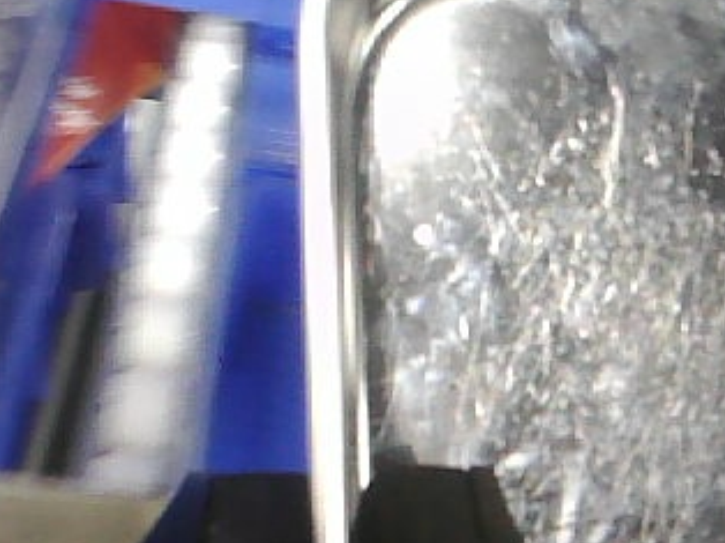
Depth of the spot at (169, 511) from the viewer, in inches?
Roughly 4.1 in from the viewpoint.
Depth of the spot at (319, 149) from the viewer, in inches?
Roughly 5.8 in from the viewpoint.
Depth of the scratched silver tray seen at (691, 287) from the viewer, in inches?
Roughly 7.1 in from the viewpoint.
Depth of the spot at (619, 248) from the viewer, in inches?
Roughly 7.1 in from the viewpoint.
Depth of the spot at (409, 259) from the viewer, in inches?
Roughly 6.8 in from the viewpoint.
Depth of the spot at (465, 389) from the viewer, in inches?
Roughly 6.6 in from the viewpoint.
